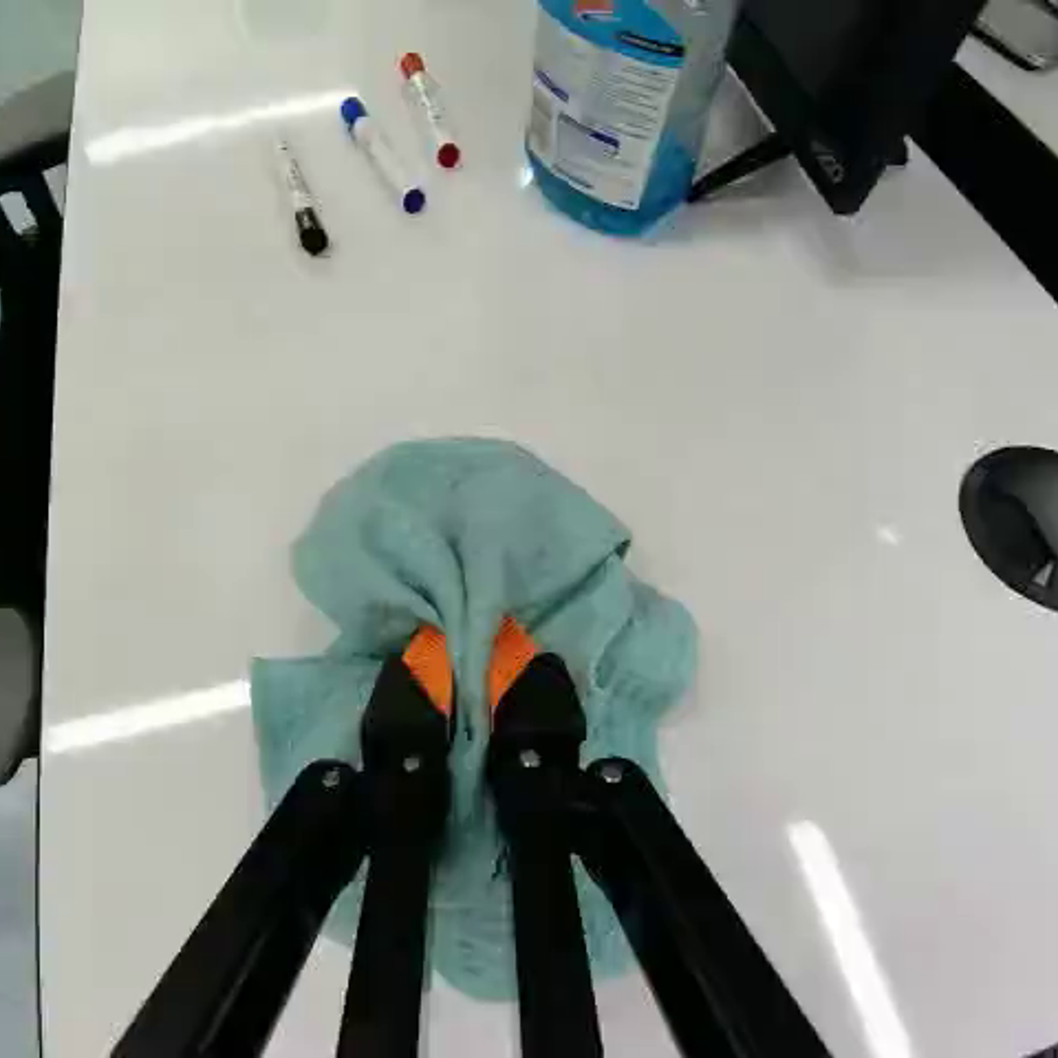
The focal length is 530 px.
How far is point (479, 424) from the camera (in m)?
0.294
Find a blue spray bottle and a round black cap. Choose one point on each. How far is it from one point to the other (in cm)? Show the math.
Blue spray bottle: at (618, 111), depth ≈ 27.6 cm
Round black cap: at (1050, 530), depth ≈ 25.2 cm
Offset across the image ≈ 30.4 cm
Depth offset = 27.6 − 25.2 = 2.4 cm
Total distance = √(offset across the image² + depth offset²) = √(30.4² + 2.4²) = 30.5 cm
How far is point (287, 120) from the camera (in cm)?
40.2
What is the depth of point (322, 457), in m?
0.292
